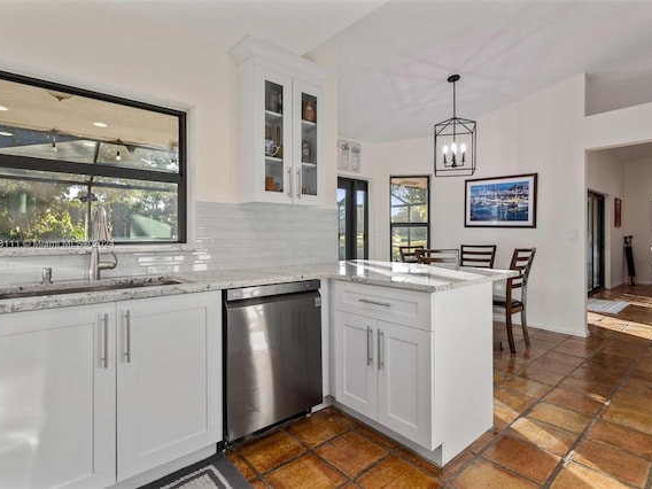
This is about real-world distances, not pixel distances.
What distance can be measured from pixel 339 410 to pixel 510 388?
127 centimetres

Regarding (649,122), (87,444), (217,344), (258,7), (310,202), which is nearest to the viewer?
(87,444)

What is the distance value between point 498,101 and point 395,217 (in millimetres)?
1982

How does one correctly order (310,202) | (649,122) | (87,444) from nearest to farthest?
(87,444) → (310,202) → (649,122)

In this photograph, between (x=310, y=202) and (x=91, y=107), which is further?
(x=310, y=202)

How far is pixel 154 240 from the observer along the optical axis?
227 cm

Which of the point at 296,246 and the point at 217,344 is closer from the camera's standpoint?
the point at 217,344

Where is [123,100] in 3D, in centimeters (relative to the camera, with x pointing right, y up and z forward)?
(-122, 87, 217)

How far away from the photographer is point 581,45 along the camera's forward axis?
10.6 ft

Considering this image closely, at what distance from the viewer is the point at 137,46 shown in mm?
2103

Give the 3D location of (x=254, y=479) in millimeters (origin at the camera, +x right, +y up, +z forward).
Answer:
(-329, -1082, 1650)

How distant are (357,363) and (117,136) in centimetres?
195

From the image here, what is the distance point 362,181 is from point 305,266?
120 inches

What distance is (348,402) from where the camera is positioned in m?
2.07

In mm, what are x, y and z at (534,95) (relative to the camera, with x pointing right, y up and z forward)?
(2448, 1743, 4116)

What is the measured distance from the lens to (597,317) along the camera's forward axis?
4597 millimetres

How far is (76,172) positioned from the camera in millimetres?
2013

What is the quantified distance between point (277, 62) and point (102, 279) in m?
1.70

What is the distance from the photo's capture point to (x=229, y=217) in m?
2.46

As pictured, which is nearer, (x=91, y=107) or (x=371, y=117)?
(x=91, y=107)

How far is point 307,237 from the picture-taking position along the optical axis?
286cm

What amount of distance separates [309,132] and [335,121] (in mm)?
456

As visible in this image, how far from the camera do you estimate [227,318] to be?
1.79 meters
